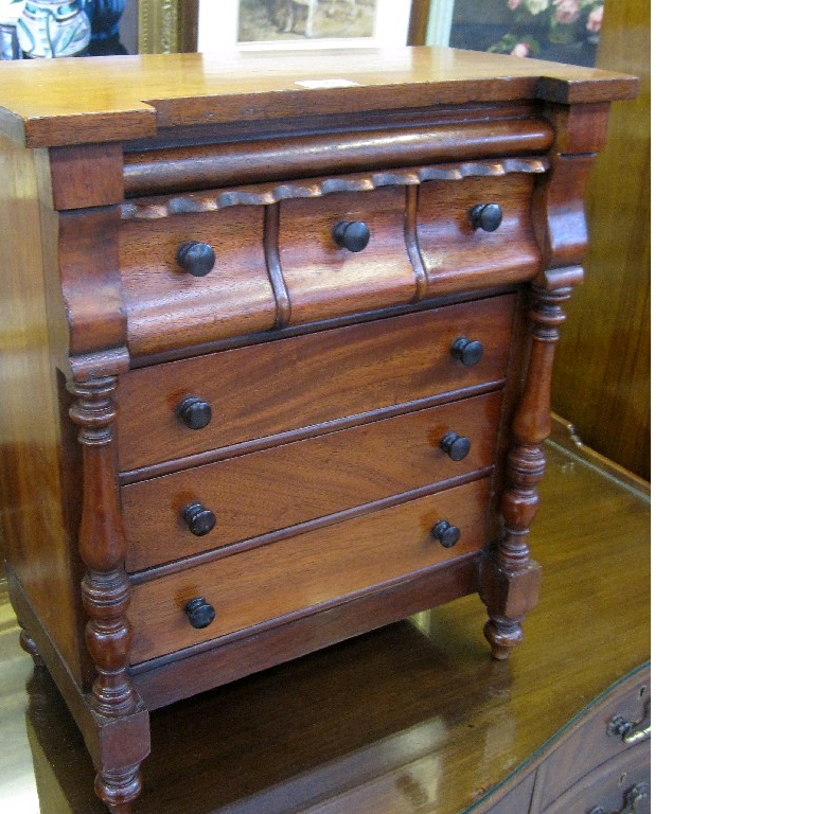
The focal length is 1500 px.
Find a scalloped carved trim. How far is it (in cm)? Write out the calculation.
Pixel: (324, 188)
Opposite edges: (120, 211), (546, 162)
Apparent span = sqrt((546 - 120)**2 + (211 - 162)**2) = 429 px
True span ~ 26.7 cm
Depth = focal length * true span / apparent span = 1500 * 26.7 / 429 = 93.4 cm
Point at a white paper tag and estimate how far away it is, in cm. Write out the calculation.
Pixel: (326, 84)
Opposite edges: (293, 83), (359, 84)
Apparent span = sqrt((359 - 293)**2 + (84 - 83)**2) = 66 px
True span ~ 4.2 cm
Depth = focal length * true span / apparent span = 1500 * 4.2 / 66 = 95.5 cm
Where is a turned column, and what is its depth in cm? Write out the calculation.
Pixel: (519, 485)
Opposite edges: (500, 658), (549, 289)
Apparent span = sqrt((549 - 500)**2 + (658 - 289)**2) = 372 px
True span ~ 28.1 cm
Depth = focal length * true span / apparent span = 1500 * 28.1 / 372 = 113.3 cm
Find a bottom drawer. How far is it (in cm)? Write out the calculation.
Pixel: (304, 570)
Opposite edges: (131, 625), (483, 511)
Apparent span = sqrt((483 - 131)**2 + (625 - 511)**2) = 370 px
True span ~ 26.6 cm
Depth = focal length * true span / apparent span = 1500 * 26.6 / 370 = 107.8 cm
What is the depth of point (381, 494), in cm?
109.2
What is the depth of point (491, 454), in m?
1.138
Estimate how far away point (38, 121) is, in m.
0.835
